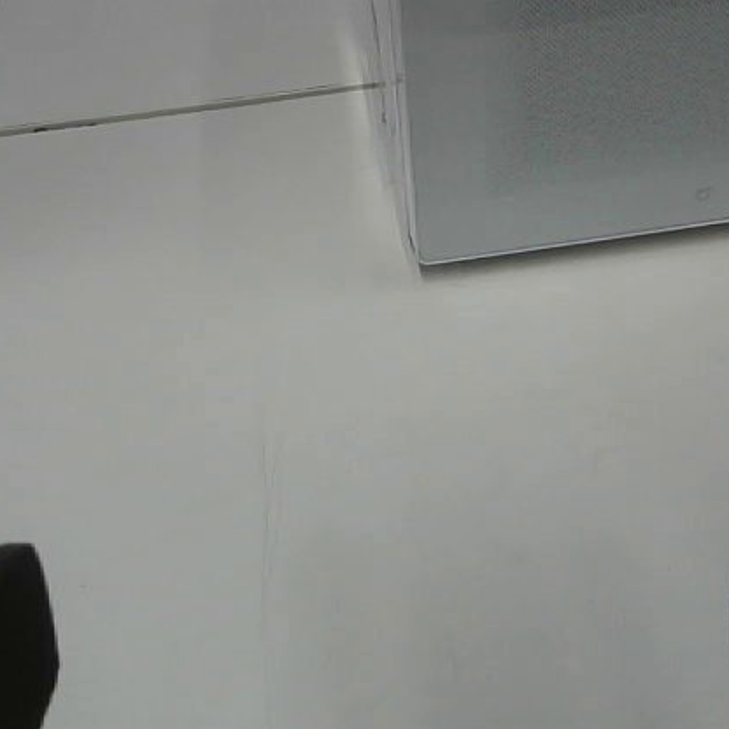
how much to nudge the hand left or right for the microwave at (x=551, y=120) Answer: Right by 3.4 inches
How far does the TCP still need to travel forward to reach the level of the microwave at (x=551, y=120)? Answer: Around 14.8 inches
